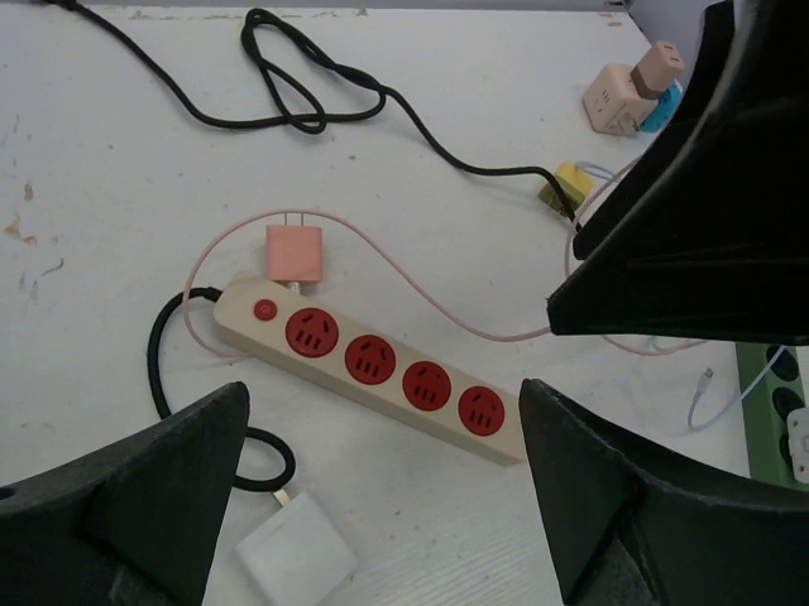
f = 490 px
The socket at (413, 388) remains still. In the picture, must the white plug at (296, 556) travel down or up to get to it?
up
Would the gripper be moving toward the white plug if it shifted to the right? Answer yes or no.
no
Does forward motion of 15 cm put the gripper's fingertips on the far side of the point level with the socket? Answer yes or no.
yes
